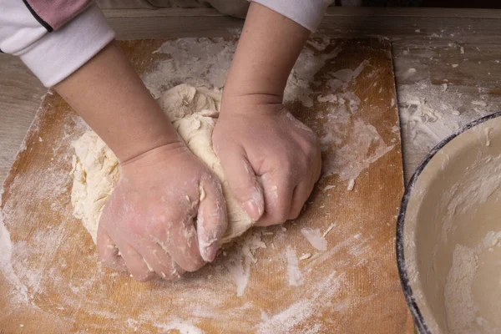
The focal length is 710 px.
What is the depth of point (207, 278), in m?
0.674
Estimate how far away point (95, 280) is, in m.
0.682
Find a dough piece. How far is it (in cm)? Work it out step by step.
Pixel: (108, 169)
Edges: (73, 187), (211, 137)
Span in pixels = √((211 - 73)² + (187 - 137)²) = 147 px
Physical span ≈ 14.5 cm
Distance = focal length · physical span / span in pixels = 710 · 14.5 / 147 = 70.0 cm
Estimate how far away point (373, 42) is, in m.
0.836
